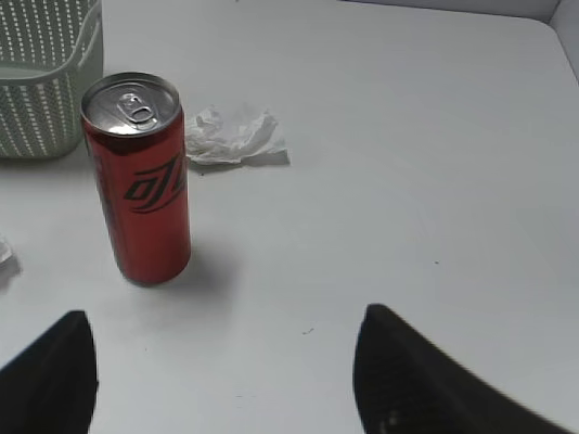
Width of the cola can please.
A. 13 millimetres
B. 27 millimetres
C. 54 millimetres
D. 7 millimetres
C
For this image, determine the depth of the cola can.
A. 168 millimetres
B. 52 millimetres
C. 300 millimetres
D. 94 millimetres
C
